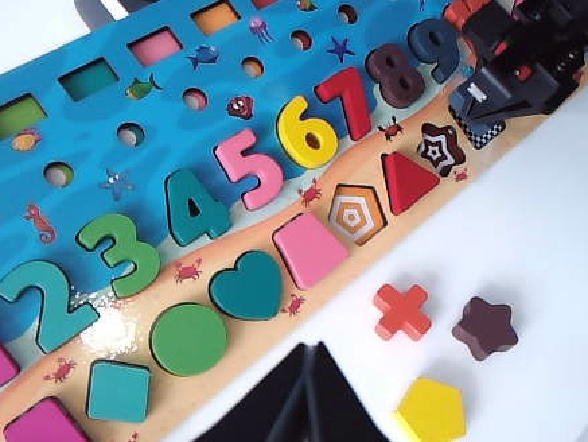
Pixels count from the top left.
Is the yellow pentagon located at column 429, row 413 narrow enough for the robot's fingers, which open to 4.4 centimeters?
yes
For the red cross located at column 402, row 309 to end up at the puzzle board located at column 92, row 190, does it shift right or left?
left
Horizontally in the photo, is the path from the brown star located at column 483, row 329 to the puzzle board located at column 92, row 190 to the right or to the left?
left
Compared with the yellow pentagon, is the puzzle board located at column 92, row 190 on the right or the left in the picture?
left
